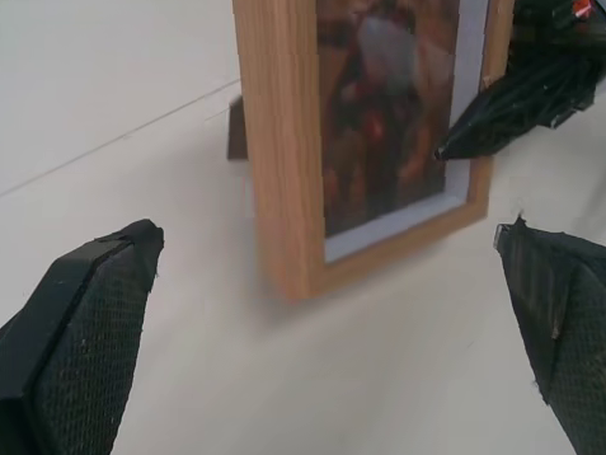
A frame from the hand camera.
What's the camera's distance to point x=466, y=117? It's 20.1 cm away.
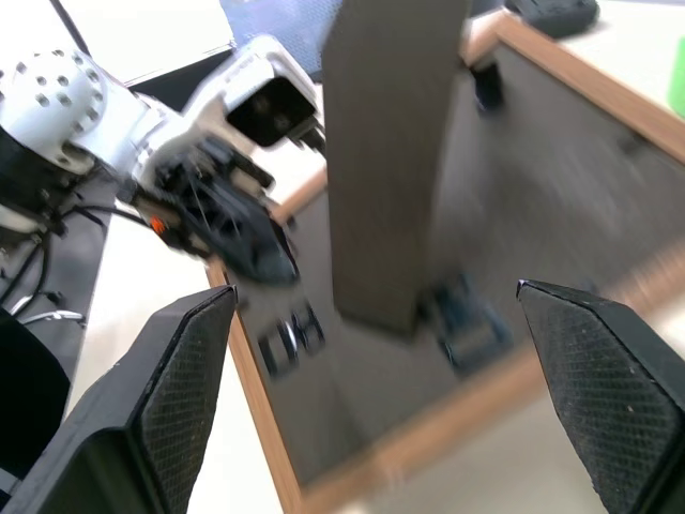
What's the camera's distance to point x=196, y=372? It's 7.5 cm away.
